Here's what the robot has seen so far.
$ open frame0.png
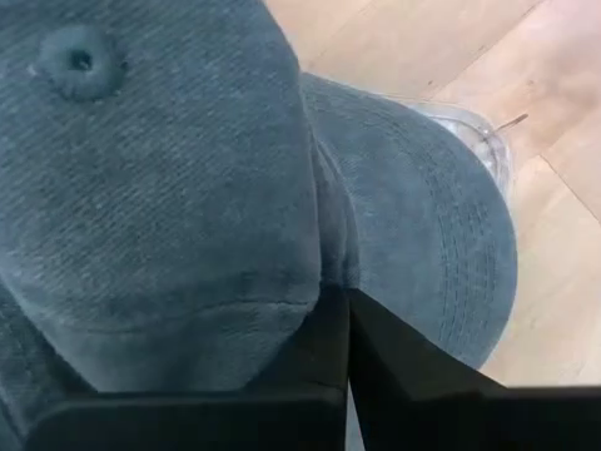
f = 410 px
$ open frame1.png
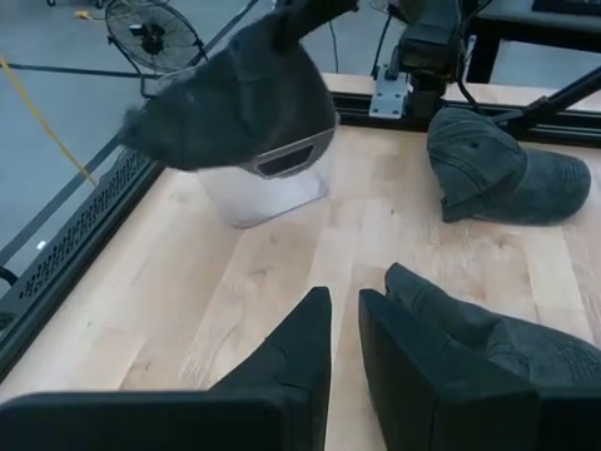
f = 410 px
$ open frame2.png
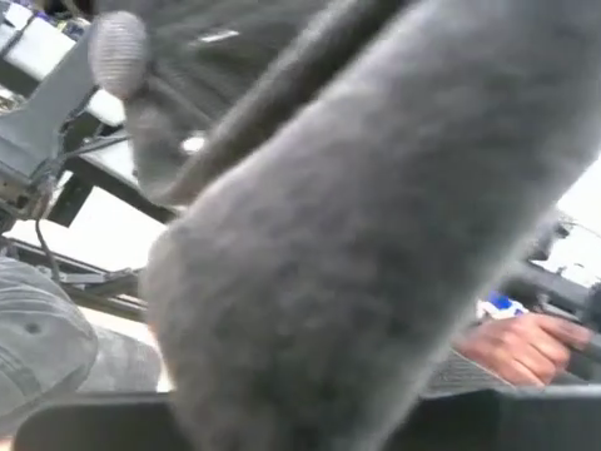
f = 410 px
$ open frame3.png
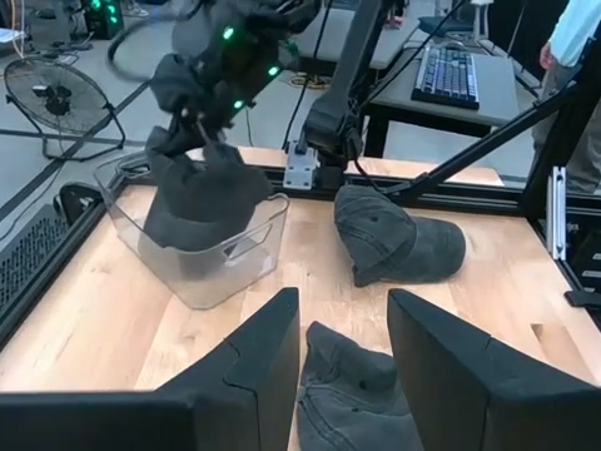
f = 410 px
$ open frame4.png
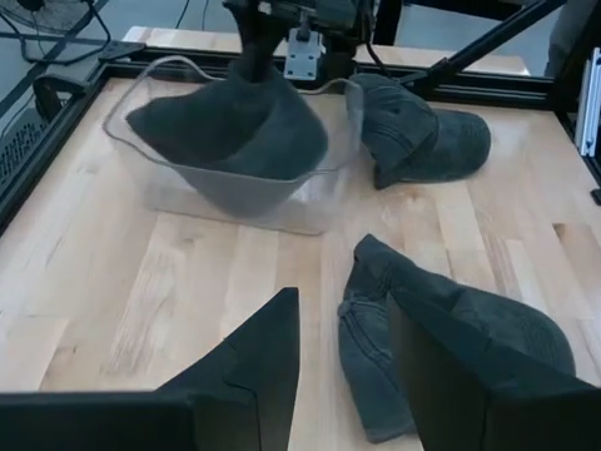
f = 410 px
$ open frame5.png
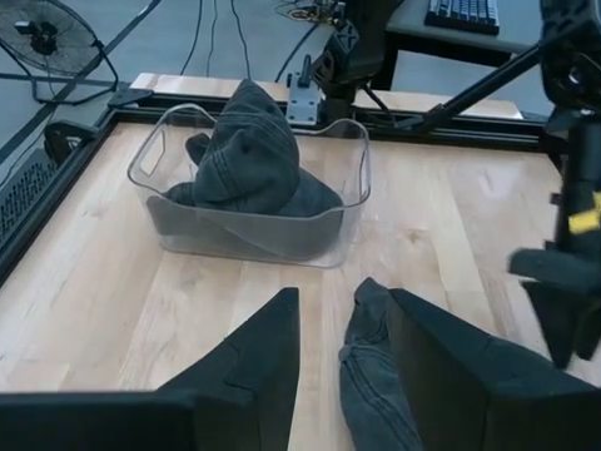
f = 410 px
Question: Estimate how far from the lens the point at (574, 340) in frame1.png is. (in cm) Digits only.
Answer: 34.8

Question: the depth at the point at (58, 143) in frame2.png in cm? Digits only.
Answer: 44.3

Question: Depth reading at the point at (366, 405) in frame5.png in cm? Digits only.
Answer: 32.7

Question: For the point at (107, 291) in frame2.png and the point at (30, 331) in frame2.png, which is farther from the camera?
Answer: point at (107, 291) in frame2.png

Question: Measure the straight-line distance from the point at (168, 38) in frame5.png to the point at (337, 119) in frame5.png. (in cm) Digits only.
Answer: 280.1

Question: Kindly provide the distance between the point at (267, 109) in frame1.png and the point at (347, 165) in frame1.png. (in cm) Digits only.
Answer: 22.1

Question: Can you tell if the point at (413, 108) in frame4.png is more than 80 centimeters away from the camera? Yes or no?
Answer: no

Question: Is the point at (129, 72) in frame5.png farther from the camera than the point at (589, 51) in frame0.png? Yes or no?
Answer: yes

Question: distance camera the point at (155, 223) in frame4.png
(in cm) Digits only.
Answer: 45.9

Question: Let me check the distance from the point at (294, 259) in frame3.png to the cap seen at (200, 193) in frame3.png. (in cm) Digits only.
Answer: 19.7

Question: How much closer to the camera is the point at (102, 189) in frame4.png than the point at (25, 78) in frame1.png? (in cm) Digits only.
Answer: 242.3

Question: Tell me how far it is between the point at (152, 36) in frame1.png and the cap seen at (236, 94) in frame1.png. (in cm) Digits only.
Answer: 239.3

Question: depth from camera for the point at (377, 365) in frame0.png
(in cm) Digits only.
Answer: 7.0

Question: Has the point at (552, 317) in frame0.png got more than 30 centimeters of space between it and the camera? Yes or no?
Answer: no

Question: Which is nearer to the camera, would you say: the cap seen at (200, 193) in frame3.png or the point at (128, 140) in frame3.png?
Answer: cap seen at (200, 193) in frame3.png

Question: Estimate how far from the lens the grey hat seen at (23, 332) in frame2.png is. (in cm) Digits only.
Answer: 31.8

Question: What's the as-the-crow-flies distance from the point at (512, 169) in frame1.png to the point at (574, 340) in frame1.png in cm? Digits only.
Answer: 20.2

